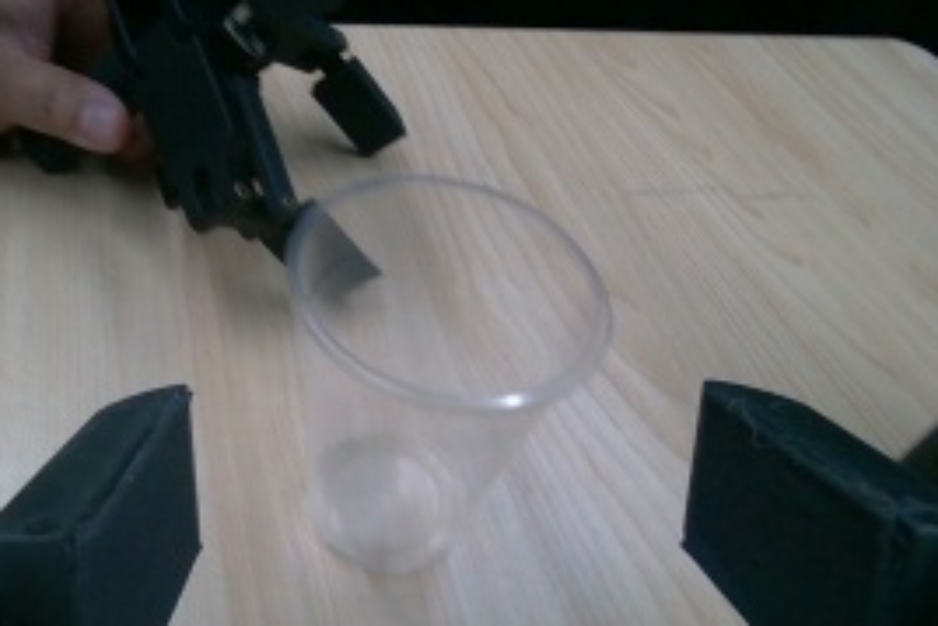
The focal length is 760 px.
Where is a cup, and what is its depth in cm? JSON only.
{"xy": [446, 285], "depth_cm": 19.7}
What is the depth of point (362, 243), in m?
0.186
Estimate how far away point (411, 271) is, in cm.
19.6
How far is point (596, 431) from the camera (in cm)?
26.5
